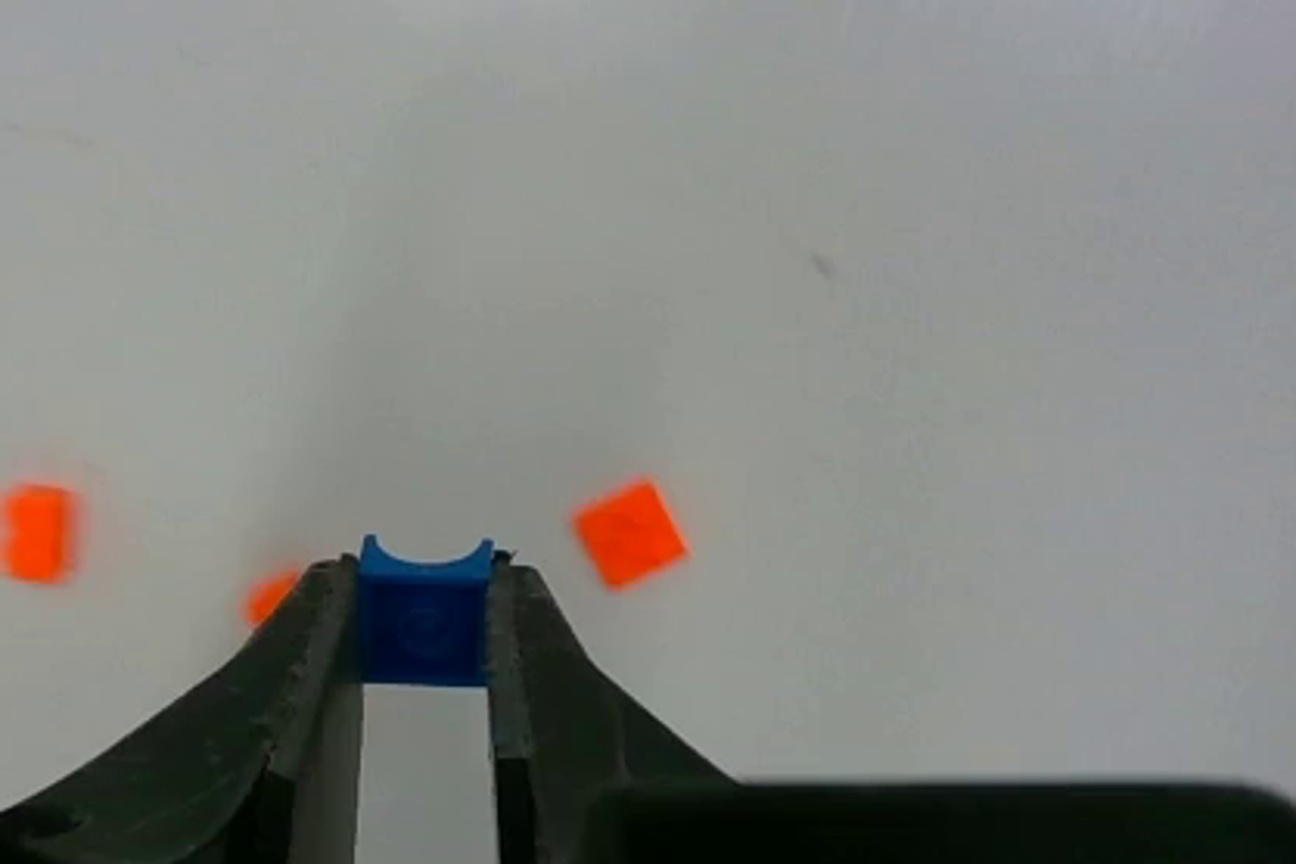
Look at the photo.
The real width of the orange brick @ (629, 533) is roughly 16 mm.
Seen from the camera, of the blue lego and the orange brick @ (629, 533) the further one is the orange brick.
